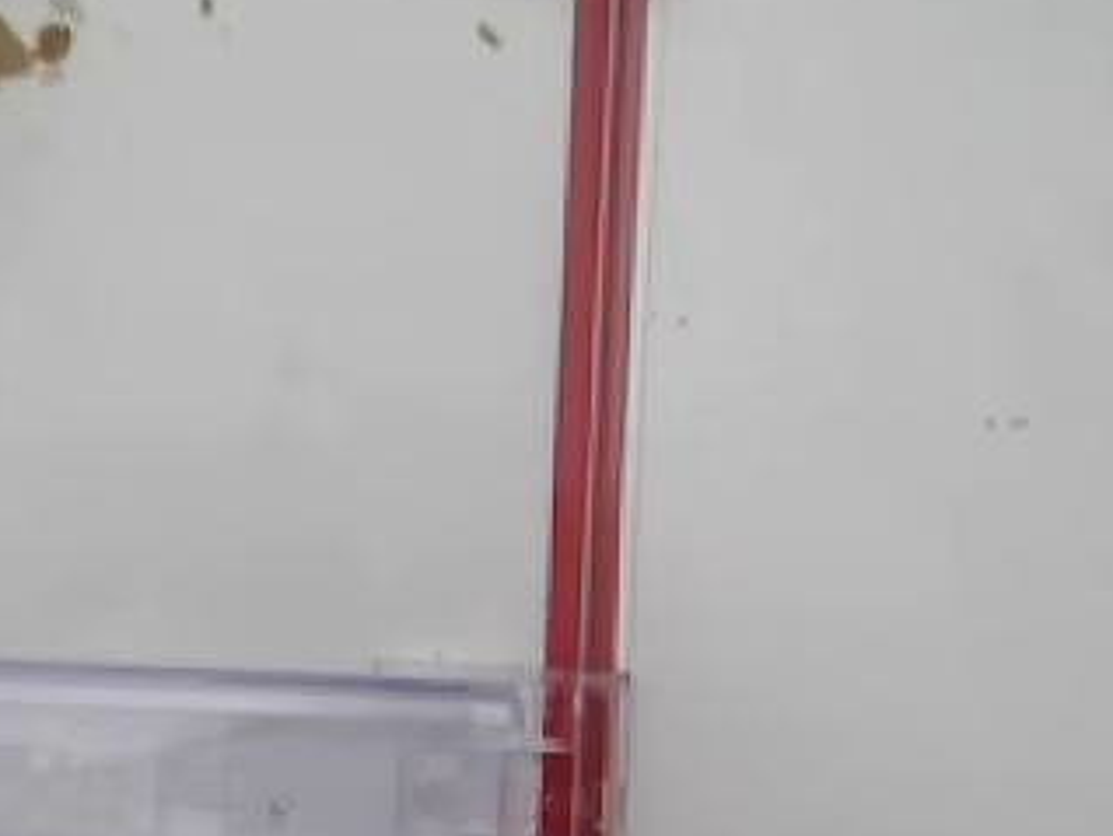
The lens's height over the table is 10 inches.
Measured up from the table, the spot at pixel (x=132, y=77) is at 0 inches.
